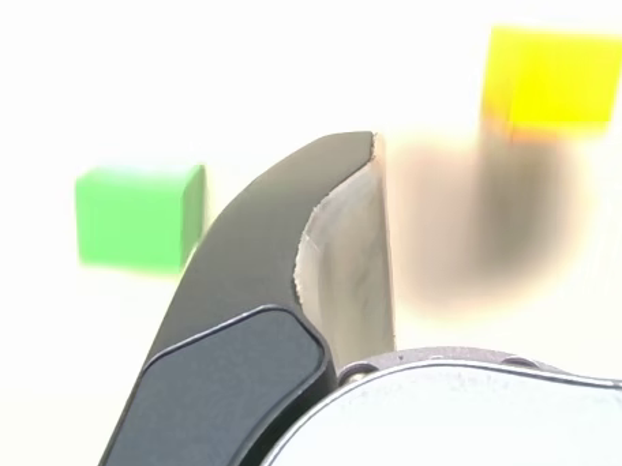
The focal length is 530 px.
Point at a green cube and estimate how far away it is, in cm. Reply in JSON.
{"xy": [141, 217], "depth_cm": 20.2}
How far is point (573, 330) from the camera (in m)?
0.28
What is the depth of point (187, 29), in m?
0.21
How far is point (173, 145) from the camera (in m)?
0.23
